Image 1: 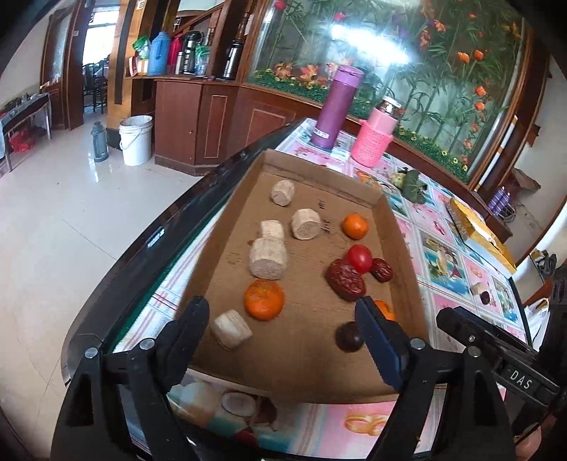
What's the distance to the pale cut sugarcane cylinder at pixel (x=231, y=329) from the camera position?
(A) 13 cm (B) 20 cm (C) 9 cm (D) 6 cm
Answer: (A)
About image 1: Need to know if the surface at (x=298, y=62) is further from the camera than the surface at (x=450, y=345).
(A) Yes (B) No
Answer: (A)
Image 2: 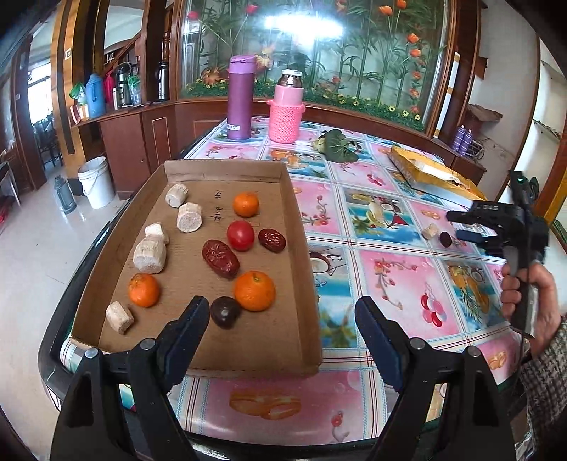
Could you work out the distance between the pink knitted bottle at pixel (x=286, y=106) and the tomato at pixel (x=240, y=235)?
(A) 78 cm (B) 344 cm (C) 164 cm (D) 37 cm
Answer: (D)
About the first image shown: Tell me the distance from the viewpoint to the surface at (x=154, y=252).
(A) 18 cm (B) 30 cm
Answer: (A)
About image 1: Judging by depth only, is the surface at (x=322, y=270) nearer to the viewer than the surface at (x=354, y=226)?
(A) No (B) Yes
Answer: (B)
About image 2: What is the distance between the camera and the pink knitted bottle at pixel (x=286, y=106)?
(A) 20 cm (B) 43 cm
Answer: (B)
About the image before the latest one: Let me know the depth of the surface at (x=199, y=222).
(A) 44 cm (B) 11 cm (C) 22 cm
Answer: (C)
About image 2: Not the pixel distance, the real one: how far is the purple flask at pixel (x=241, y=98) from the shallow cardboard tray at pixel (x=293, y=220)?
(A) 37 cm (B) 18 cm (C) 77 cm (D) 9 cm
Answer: (A)
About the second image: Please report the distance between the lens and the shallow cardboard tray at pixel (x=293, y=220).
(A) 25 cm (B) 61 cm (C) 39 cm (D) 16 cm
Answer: (A)
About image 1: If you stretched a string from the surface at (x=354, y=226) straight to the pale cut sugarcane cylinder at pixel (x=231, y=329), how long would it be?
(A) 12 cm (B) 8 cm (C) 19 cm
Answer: (C)
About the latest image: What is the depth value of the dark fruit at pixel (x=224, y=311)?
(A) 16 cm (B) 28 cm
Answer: (A)
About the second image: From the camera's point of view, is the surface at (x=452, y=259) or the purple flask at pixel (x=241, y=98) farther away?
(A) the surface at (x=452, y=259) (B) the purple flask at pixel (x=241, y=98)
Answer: (B)
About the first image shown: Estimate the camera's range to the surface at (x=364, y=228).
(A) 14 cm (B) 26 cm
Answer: (B)
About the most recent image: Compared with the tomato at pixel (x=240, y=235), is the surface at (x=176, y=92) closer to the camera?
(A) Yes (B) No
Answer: (B)
